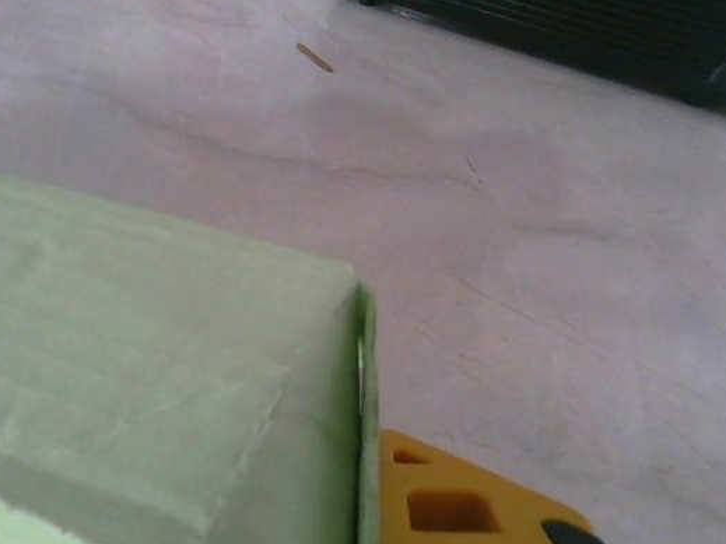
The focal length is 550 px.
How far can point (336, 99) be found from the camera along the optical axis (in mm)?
302

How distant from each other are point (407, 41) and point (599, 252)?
201 mm

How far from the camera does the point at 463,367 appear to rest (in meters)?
0.191

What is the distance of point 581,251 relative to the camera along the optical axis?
236 millimetres

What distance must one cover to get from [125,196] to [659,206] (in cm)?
24.3

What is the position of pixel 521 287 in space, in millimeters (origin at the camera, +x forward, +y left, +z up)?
(218, -62, -6)

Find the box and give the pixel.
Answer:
(107, 325)

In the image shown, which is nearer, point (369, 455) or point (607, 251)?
point (369, 455)

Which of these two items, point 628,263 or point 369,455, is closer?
point 369,455

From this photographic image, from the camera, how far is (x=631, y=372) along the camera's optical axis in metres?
0.195

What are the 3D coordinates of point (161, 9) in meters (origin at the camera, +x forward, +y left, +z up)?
(0.366, 0.139, 0.181)

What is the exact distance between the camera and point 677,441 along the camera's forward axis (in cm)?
17.9

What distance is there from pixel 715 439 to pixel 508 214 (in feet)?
0.374

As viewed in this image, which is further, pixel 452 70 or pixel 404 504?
pixel 452 70

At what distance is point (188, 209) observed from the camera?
23.2cm

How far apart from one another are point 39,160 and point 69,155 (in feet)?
0.043

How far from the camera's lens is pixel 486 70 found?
0.338m

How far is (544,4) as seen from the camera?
323mm
